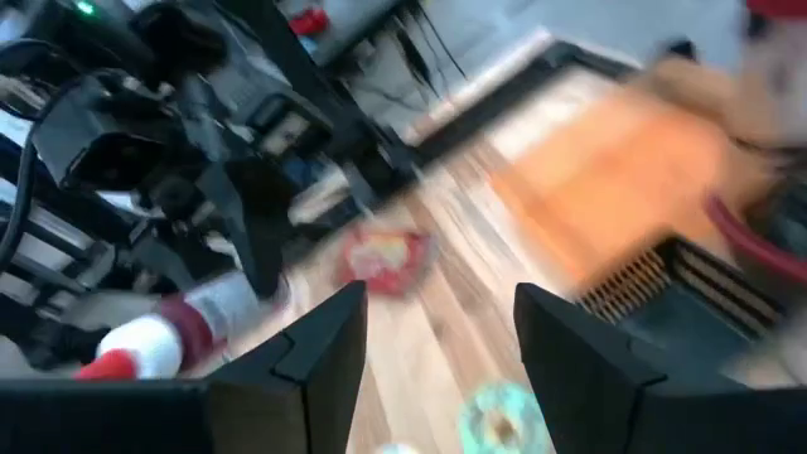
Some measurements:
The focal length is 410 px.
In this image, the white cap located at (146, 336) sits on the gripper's left.
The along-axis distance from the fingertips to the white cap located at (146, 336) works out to 0.044m.
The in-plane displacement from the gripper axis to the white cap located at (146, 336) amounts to 0.116m left and 0.043m down.
